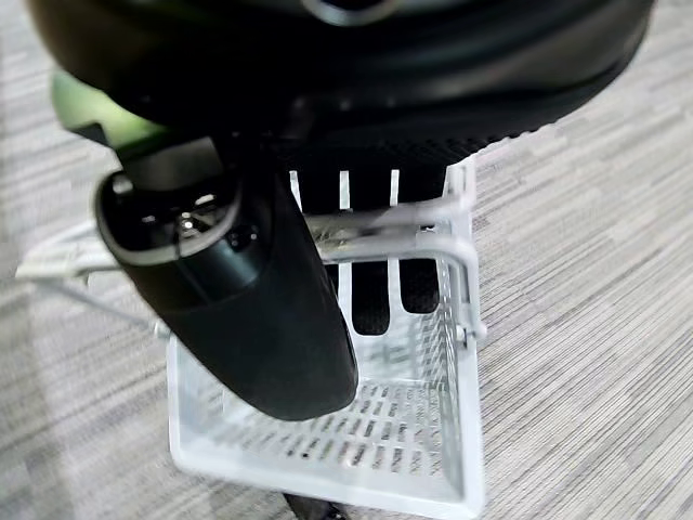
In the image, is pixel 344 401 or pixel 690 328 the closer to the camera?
pixel 344 401

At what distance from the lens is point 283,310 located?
0.068 meters

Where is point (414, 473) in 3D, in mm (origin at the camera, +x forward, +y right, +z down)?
(282, 59, 176)

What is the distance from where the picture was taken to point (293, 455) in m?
0.290

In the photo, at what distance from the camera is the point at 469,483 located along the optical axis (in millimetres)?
272

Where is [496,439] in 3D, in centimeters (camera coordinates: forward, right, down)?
(58.3, 26.9, 30.1)

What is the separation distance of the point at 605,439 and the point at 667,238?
0.540m

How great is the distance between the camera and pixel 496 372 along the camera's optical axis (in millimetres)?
638

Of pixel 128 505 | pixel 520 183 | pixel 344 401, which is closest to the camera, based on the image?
pixel 344 401

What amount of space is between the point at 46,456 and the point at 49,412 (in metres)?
0.073

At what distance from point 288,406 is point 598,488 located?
0.719m

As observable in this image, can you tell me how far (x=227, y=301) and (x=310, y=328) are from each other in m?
0.022

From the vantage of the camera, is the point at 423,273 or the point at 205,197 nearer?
the point at 205,197

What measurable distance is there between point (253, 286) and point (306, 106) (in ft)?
0.107

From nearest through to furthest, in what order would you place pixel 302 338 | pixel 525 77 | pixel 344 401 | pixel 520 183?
pixel 525 77
pixel 302 338
pixel 344 401
pixel 520 183

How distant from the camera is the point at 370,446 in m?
0.304

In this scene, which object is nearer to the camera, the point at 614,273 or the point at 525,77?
the point at 525,77

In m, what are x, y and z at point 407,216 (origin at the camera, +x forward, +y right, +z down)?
(0.103, 0.020, -0.017)

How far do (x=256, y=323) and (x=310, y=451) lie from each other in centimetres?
27.5

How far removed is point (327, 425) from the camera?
31.7cm

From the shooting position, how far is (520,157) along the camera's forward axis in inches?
37.08

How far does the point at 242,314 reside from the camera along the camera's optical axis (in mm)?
64

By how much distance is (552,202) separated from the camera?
852mm
